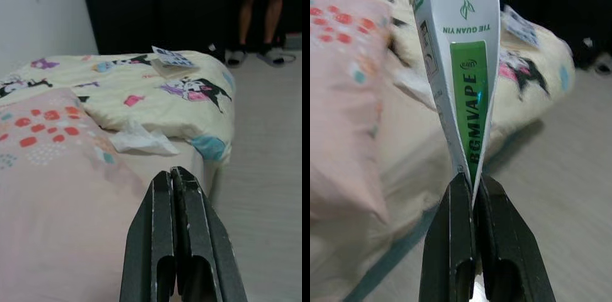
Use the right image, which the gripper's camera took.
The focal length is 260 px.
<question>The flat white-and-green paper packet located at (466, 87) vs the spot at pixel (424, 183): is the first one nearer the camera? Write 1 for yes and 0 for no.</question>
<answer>1</answer>
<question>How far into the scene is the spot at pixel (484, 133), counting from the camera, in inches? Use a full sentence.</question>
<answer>In this image, the depth of the spot at pixel (484, 133) is roughly 4.4 inches.</answer>
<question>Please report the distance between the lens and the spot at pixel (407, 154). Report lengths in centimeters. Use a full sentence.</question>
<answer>In camera coordinates, the spot at pixel (407, 154) has a depth of 54.3 centimeters.</answer>
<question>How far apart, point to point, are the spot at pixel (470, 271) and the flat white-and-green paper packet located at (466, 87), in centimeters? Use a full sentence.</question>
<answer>A straight line from the spot at pixel (470, 271) to the flat white-and-green paper packet located at (466, 87) would be 8.0 centimeters long.</answer>
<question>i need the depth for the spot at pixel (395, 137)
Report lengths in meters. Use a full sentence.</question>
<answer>The estimated depth of the spot at pixel (395, 137) from the camera is 0.551 meters.</answer>
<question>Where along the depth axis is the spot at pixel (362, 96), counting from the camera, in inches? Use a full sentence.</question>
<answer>The depth of the spot at pixel (362, 96) is 18.9 inches.</answer>
